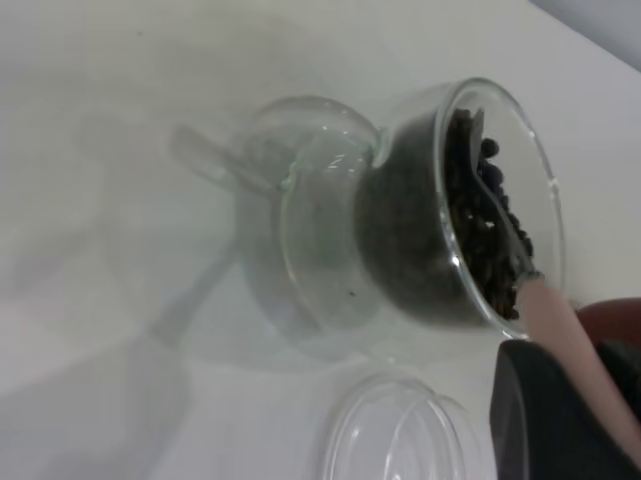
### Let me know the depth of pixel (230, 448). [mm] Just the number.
200

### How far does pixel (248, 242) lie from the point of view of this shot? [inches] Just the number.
8.6

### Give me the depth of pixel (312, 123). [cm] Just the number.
25.5

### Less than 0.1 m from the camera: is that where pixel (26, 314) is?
No

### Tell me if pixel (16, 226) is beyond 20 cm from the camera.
No

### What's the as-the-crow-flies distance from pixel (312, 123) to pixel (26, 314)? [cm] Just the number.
13.7

